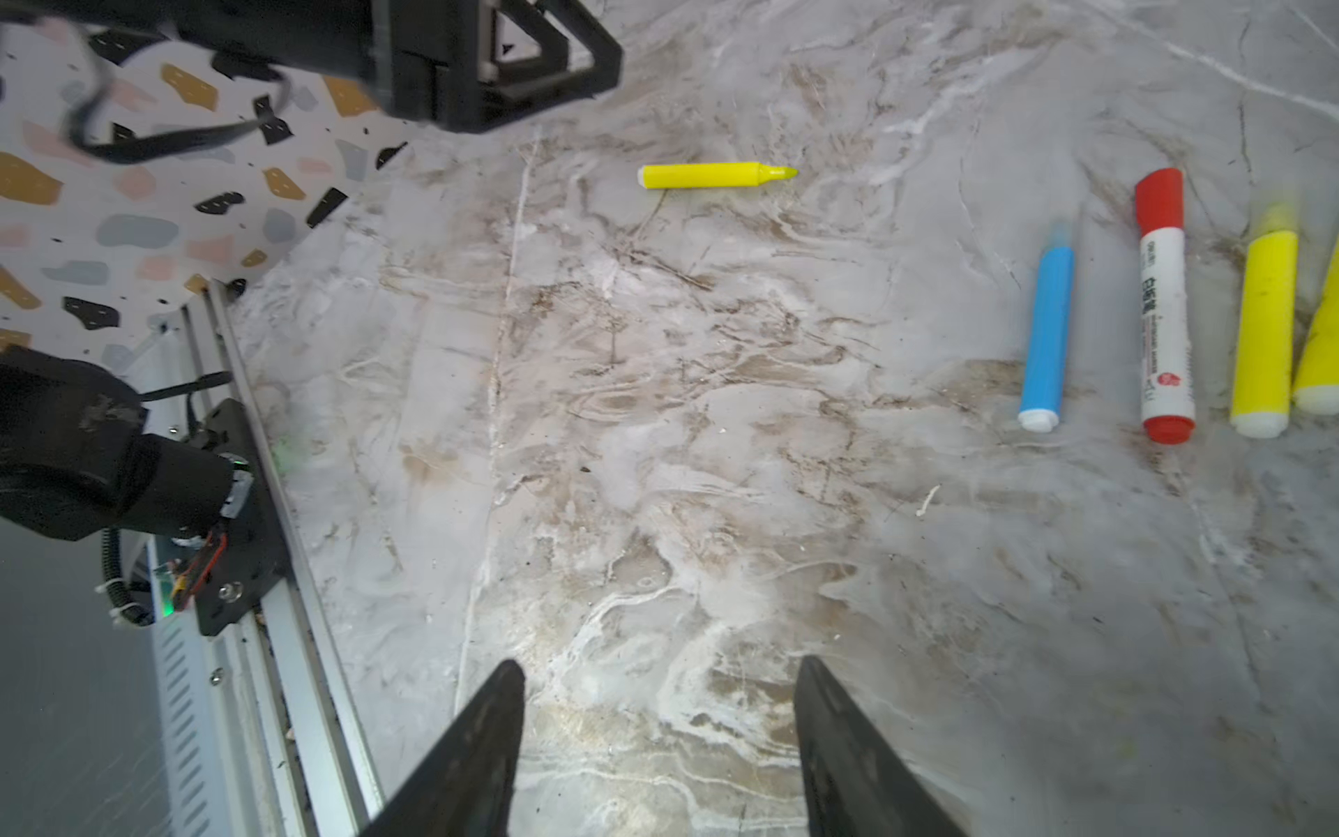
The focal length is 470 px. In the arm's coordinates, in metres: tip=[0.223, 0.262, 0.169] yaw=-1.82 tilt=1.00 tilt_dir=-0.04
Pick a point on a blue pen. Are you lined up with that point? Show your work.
Blue pen: pixel (1043, 381)
Spot straight below the gripper: (753, 685)
Gap right in the image: about 0.153 m
Gap up in the image: about 0.119 m
Image right, in the arm's axes = (cos(yaw), sin(yaw)) = (cos(-1.82), sin(-1.82)) = (-0.247, -0.969)
Image up, in the arm's axes = (-sin(yaw), cos(yaw)) = (0.969, -0.247)
Move = gap right * image right + gap up * image up = 0.153 * (-0.247, -0.969) + 0.119 * (0.969, -0.247) = (0.078, -0.178) m
New position = tip + move = (0.223, 0.262) + (0.078, -0.178) = (0.301, 0.084) m
Length of the move = sqrt(0.078^2 + (-0.178)^2) = 0.194 m
Lined up (within 0.02 m)? 0.194 >= 0.02, so no
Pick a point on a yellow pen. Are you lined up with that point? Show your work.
Yellow pen: pixel (694, 176)
Spot straight below the gripper: (753, 685)
Gap right in the image: about -0.008 m
Gap up in the image: about 0.321 m
Image right, in the arm's axes = (cos(yaw), sin(yaw)) = (cos(-1.82), sin(-1.82)) = (-0.247, -0.969)
Image up, in the arm's axes = (-sin(yaw), cos(yaw)) = (0.969, -0.247)
Move = gap right * image right + gap up * image up = -0.008 * (-0.247, -0.969) + 0.321 * (0.969, -0.247) = (0.313, -0.072) m
New position = tip + move = (0.223, 0.262) + (0.313, -0.072) = (0.536, 0.190) m
Length of the move = sqrt(0.313^2 + (-0.072)^2) = 0.321 m
Lined up (within 0.02 m)? 0.321 >= 0.02, so no
